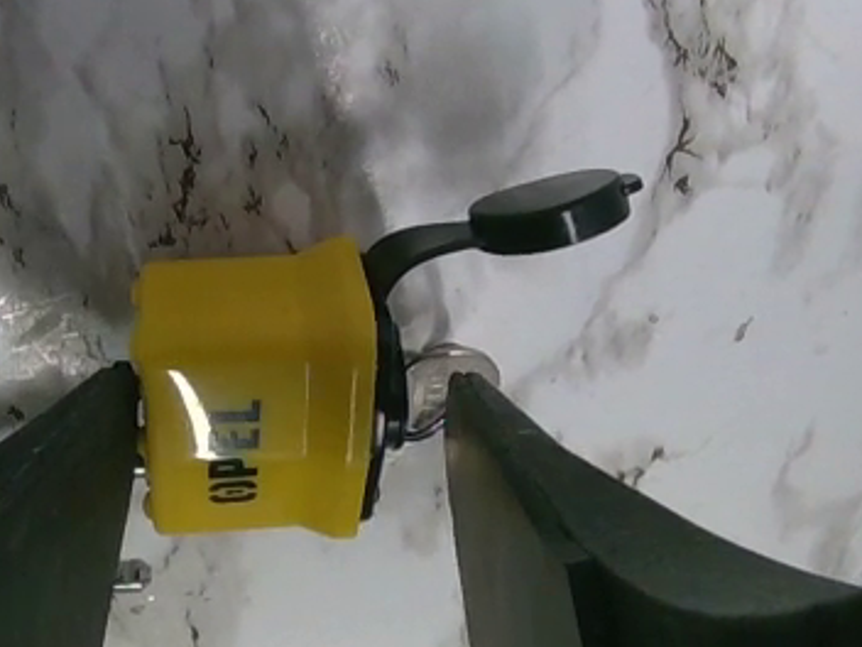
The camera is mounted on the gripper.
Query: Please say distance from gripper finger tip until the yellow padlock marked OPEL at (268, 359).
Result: 1.6 cm.
